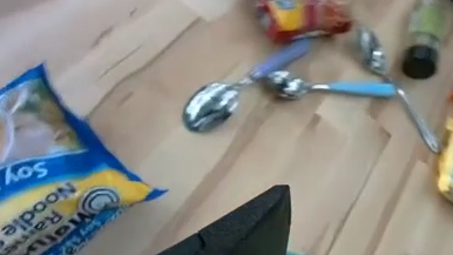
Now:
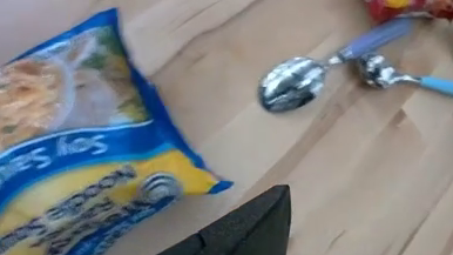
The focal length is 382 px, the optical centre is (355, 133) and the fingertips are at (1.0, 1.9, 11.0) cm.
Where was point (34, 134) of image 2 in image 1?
out of view
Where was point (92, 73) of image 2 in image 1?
[27, 116]
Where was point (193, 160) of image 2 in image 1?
[127, 175]
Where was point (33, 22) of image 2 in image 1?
out of view
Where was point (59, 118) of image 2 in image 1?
[3, 154]
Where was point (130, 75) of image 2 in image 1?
[62, 115]
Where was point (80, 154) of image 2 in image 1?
[25, 179]
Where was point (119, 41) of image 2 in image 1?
[48, 89]
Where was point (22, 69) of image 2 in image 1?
out of view
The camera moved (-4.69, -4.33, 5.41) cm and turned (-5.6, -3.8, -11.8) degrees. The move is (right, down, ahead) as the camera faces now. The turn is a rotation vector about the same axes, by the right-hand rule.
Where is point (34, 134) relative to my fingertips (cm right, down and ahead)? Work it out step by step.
Same point in image 1: out of view, so can't triangulate
Depth ≈ 17.3 cm
Right of the camera ≈ -14.8 cm
Down from the camera ≈ 0.1 cm
Offset = (right, down, depth) − fingertips = (-14.8, 0.1, 17.3) − (1.0, 1.9, 11.0) = (-15.8, -1.8, 6.3) cm
Between the fingers? no
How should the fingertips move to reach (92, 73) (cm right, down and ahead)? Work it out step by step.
Same point in image 1: (27, 116)
Lens distortion: small
With the camera's turn undone = (27, 116) rotated by (5.6, 3.8, 11.8) degrees = (77, 18)
Shift in y = 18 − 73 = -55 px
Pixels from centre = 18 − 133 = -115 px
Depth = (focal length × move down − pixels from centre × move ahead) ÷ shift = (382 × (-4.33) − (-115) × 5.41) ÷ (-55) = (-1654.06 − (-622.15)) ÷ (-55) = -1031.91 ÷ (-55) = 18.8 cm
Right of the camera ≈ -13.2 cm
Down from the camera ≈ -3.0 cm
Offset = (right, down, depth) − fingertips = (-13.2, -3.0, 18.8) − (1.0, 1.9, 11.0) = (-14.2, -4.9, 7.8) cm
Between the fingers? no
